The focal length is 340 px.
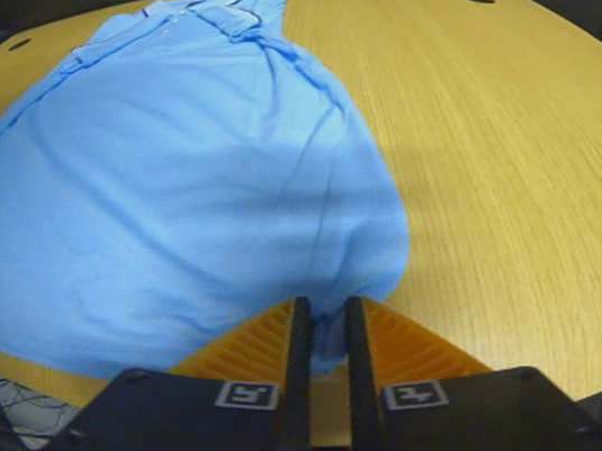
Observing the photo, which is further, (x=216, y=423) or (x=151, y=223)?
(x=151, y=223)

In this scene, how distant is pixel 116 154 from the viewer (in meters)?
0.207

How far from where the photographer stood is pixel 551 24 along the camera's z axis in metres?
0.326

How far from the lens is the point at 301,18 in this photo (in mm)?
327

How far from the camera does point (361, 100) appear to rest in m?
0.227

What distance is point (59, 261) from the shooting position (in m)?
0.164

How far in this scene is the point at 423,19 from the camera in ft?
1.026

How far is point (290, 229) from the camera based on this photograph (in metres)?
0.174

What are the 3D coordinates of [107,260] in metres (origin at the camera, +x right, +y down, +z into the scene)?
(-0.108, 0.026, 0.166)

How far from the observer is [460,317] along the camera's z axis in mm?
140

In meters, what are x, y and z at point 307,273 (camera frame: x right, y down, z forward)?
(0.003, 0.026, 0.162)

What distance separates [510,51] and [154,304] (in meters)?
0.409

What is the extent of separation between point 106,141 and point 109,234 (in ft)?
0.305

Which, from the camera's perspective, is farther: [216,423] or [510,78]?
[510,78]

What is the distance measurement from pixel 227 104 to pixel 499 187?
0.195m

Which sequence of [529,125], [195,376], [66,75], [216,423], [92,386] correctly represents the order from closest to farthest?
1. [216,423]
2. [195,376]
3. [92,386]
4. [529,125]
5. [66,75]

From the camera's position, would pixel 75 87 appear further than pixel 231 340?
Yes

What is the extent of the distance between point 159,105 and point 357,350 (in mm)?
238

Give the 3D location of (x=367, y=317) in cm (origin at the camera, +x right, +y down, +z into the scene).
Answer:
(2.5, 4.1, 12.5)

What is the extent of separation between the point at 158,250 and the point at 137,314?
0.136 feet

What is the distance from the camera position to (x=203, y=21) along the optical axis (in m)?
0.321

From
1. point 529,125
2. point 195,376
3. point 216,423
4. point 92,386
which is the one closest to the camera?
point 216,423

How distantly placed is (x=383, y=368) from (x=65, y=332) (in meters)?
0.165
